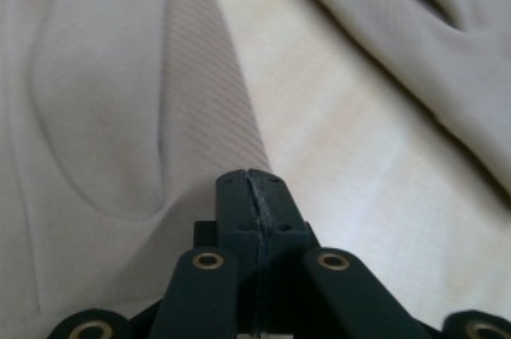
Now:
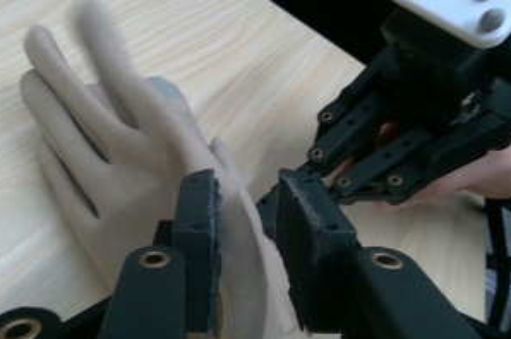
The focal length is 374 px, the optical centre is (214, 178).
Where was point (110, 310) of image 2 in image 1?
on the gripper
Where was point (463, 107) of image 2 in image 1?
out of view
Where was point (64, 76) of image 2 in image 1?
out of view
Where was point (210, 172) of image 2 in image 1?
moved
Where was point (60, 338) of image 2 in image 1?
on the gripper
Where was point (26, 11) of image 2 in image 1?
out of view
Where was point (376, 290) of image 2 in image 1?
on the gripper
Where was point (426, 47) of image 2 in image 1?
out of view
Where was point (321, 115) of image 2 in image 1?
moved
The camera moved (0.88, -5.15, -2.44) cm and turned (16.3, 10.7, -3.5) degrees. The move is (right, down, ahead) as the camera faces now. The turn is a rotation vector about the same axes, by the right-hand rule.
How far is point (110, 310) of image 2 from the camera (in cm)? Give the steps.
Match in image 1: it moves with the camera, so can't triangulate
Estimated depth ≈ 5.7 cm
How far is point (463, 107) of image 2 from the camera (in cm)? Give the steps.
Match in image 1: out of view, so can't triangulate
Estimated depth ≈ 16.6 cm
